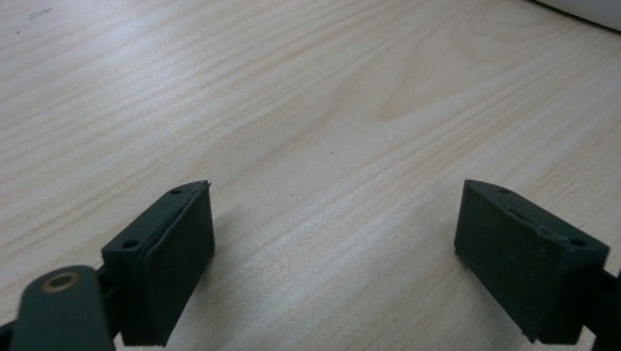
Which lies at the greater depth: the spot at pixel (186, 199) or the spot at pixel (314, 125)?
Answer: the spot at pixel (314, 125)
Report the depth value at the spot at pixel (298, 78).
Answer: 5.6 inches
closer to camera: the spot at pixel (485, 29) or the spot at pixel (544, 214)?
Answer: the spot at pixel (544, 214)
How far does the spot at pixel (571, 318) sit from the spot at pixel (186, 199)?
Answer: 3.4 inches
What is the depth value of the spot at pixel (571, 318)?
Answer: 2.5 inches
